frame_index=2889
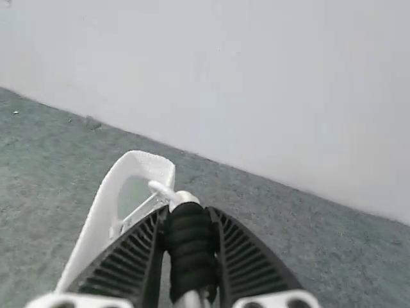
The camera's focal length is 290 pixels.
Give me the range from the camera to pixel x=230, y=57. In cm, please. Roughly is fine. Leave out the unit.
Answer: 38
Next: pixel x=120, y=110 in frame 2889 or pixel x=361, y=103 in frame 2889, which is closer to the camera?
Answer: pixel x=361, y=103 in frame 2889
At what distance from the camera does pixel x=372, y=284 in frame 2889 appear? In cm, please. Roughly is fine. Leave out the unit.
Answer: 33
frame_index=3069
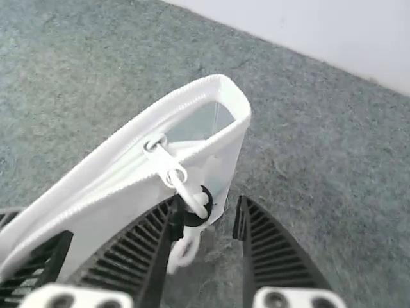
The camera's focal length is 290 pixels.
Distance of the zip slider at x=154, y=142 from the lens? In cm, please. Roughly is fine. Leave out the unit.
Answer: 16
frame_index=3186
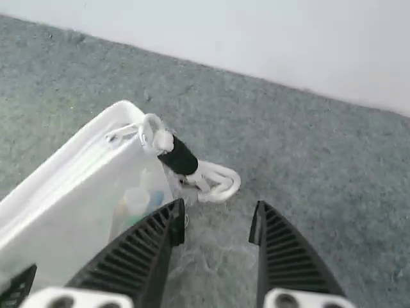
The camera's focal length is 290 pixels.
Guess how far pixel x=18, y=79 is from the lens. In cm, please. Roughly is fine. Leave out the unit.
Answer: 48
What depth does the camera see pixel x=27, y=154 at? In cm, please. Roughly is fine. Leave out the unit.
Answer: 40
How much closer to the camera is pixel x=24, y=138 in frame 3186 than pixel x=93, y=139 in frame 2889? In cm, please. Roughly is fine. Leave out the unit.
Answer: 7
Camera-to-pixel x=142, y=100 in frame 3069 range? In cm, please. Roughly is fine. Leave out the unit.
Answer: 40
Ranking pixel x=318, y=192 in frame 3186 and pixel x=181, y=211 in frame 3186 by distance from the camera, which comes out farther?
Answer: pixel x=318, y=192 in frame 3186
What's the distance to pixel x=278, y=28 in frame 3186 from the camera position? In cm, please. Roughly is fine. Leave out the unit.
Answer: 38
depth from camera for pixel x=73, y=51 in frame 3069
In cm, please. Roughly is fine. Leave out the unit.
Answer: 45
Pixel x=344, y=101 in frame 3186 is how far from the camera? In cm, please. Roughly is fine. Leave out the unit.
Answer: 43
